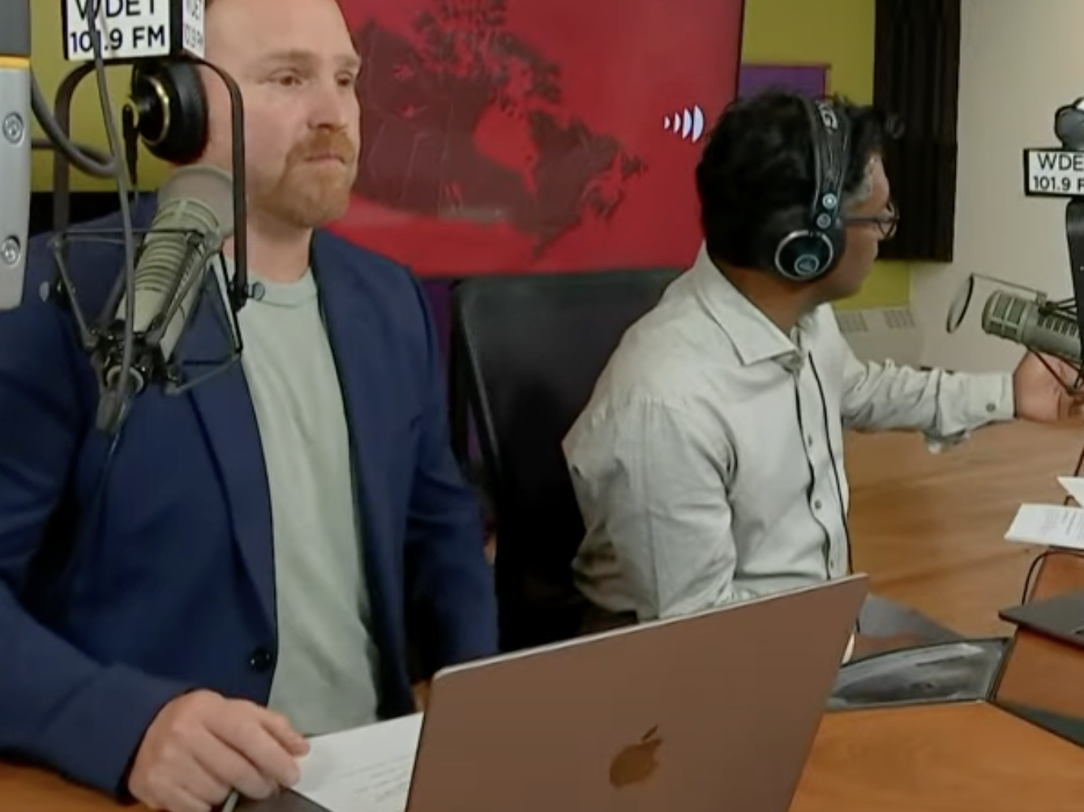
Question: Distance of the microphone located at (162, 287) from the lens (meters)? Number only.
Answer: 1.73

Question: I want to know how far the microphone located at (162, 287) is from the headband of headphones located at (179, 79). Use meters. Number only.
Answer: 0.22

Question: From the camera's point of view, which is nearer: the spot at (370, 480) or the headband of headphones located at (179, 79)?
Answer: headband of headphones located at (179, 79)

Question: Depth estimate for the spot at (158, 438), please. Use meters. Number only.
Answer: 2.12

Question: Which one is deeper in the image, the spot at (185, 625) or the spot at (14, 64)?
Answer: spot at (185, 625)

